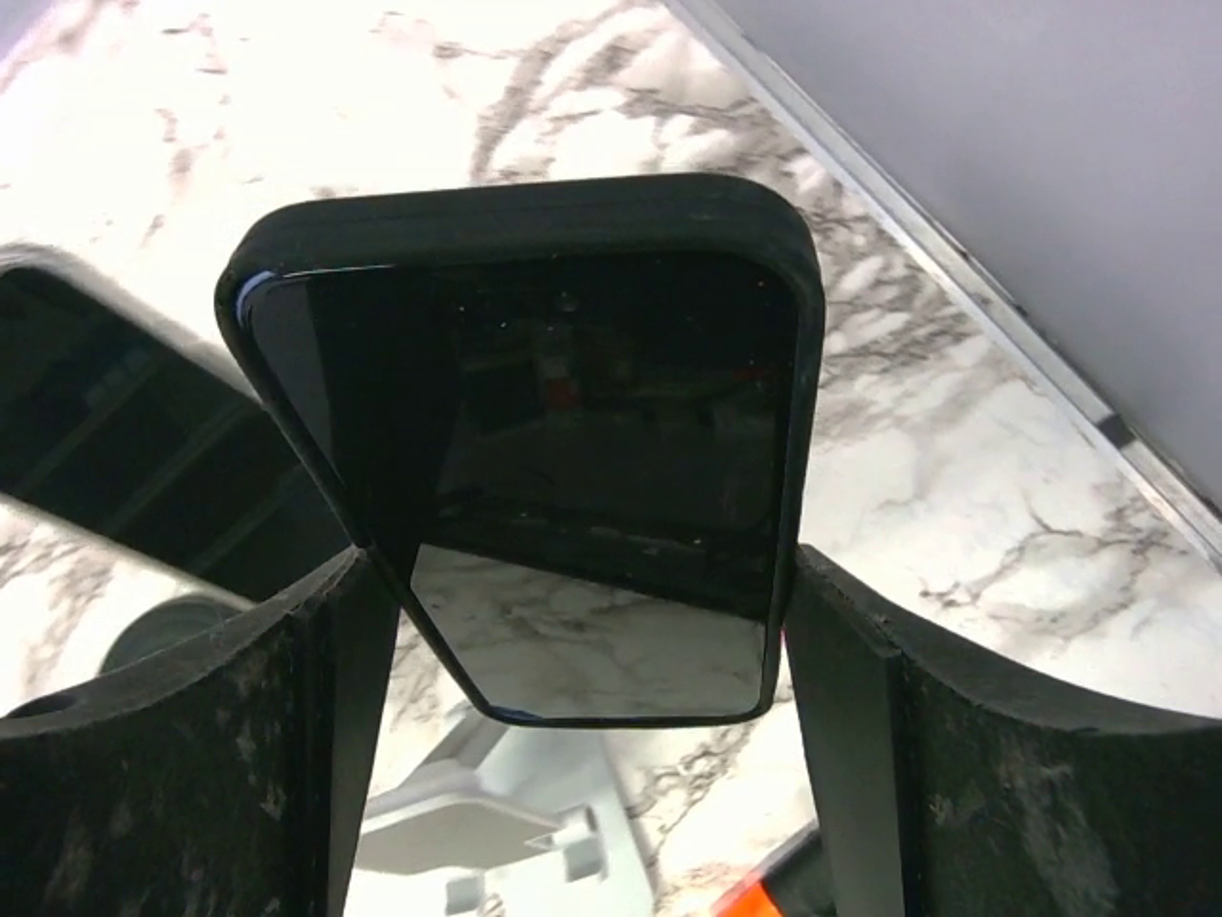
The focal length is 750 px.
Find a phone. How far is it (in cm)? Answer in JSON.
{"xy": [556, 440], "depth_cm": 10.7}
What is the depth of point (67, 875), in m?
0.061
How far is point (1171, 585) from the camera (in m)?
0.287
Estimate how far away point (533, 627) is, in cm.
15.1
